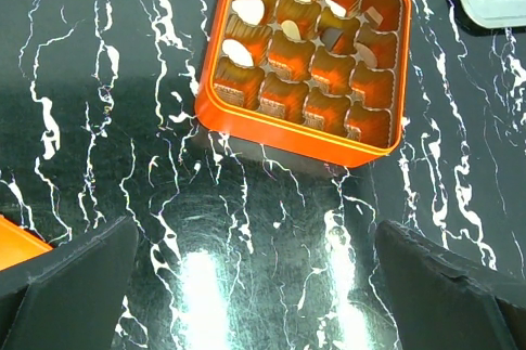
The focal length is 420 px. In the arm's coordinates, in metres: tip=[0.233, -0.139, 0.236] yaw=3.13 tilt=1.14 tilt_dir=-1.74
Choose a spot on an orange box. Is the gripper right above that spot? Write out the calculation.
Orange box: at (329, 27)
Going straight down, the gripper lands at: (171, 261)
Offset right in the picture ≈ 0.137 m
Offset up in the picture ≈ 0.233 m
Picture right, in the arm's axes = (cos(yaw), sin(yaw)) = (cos(3.13), sin(3.13)) = (-1.000, 0.012)
Picture up, in the arm's axes = (-sin(yaw), cos(yaw)) = (-0.012, -1.000)
Move = offset right × picture right + offset up × picture up = 0.137 × (-1.000, 0.012) + 0.233 × (-0.012, -1.000) = (-0.140, -0.231) m
Goal = tip + move = (0.233, -0.139) + (-0.140, -0.231) = (0.093, -0.370) m
Length of the move = √((-0.140)² + (-0.231)²) = 0.270 m
Lined up (within 0.02 m)? 0.270 ≥ 0.02, so no
